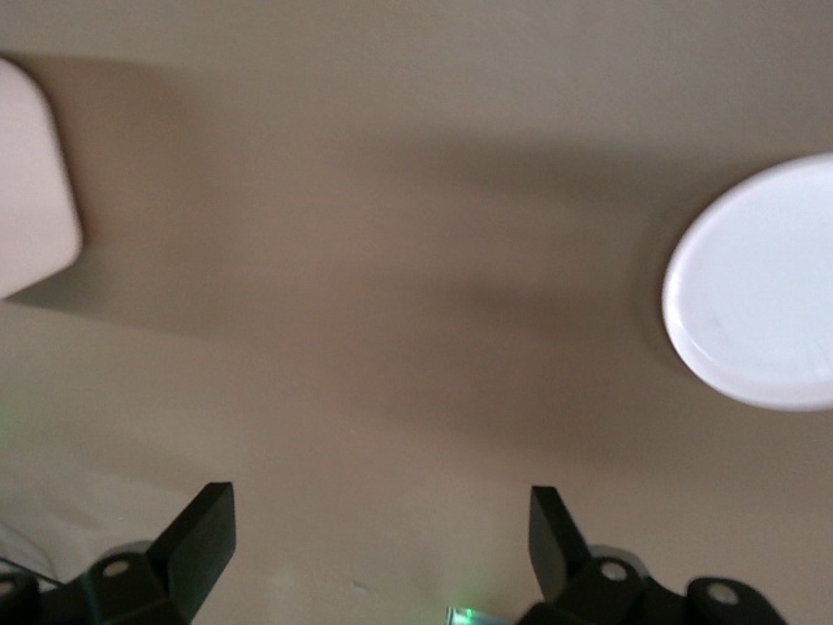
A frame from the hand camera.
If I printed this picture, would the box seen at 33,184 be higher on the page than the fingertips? Yes.
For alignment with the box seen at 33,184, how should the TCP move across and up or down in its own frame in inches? 12 inches to the left, then 5 inches up.
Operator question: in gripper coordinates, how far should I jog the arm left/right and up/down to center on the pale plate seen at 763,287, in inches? 10 inches to the right, then 2 inches up.
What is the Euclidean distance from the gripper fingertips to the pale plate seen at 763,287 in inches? About 13 inches.
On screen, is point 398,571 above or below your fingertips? Below.
